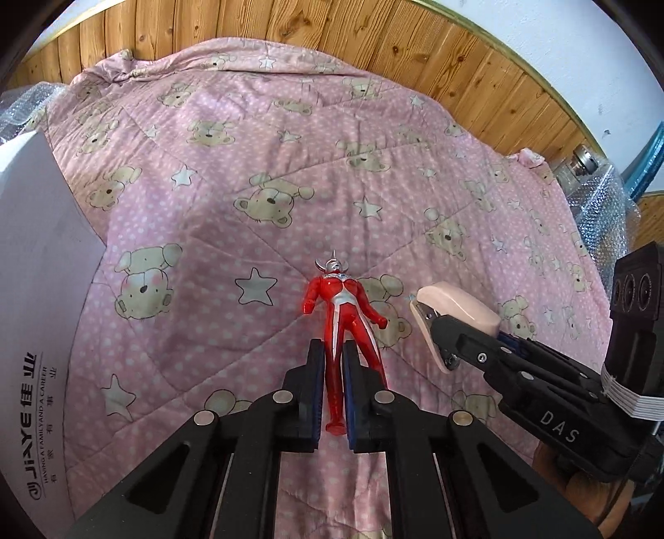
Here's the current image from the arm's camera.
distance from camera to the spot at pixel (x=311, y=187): 22.2cm
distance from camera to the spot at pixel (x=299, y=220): 20.1cm
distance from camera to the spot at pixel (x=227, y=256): 17.2cm
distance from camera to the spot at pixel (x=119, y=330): 12.5cm
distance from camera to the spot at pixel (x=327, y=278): 15.5cm
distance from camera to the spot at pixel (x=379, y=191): 24.4cm
